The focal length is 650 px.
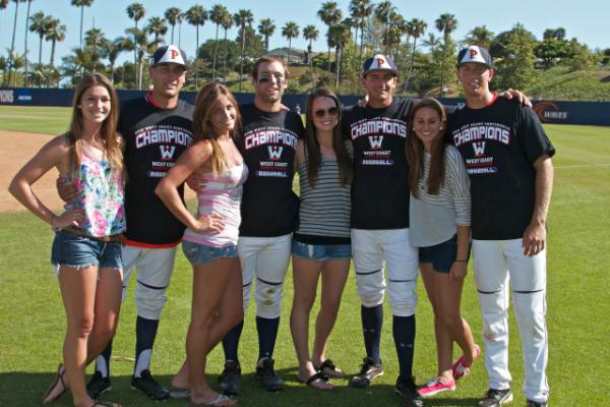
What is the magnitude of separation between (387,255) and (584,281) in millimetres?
3771

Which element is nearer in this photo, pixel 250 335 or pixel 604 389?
pixel 604 389

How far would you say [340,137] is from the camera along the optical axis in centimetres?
468

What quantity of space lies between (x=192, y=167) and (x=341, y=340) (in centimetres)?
227

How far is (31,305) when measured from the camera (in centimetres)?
626

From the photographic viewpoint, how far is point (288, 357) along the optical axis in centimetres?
525

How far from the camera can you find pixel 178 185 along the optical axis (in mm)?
4227

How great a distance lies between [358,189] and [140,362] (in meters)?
1.96

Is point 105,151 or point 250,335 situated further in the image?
point 250,335

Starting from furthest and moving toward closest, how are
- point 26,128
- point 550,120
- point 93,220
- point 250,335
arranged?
1. point 550,120
2. point 26,128
3. point 250,335
4. point 93,220

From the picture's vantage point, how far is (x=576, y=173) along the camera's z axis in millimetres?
16719

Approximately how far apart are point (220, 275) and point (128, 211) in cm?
79

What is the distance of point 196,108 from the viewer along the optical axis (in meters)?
4.29

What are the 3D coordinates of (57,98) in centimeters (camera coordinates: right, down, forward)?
(-2096, -891, 5519)

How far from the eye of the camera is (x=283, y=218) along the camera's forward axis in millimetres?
4656

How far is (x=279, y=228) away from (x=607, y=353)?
2.89 meters

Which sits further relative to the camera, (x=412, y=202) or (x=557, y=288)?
(x=557, y=288)

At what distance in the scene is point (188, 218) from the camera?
13.5 feet

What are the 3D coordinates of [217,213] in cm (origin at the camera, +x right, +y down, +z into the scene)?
(-57, 6, 425)

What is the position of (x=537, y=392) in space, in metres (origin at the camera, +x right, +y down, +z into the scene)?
(1.50, 1.22, 4.20)

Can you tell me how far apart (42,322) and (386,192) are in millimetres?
3377

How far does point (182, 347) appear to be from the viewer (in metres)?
5.38

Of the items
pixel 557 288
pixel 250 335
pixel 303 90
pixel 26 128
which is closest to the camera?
pixel 250 335
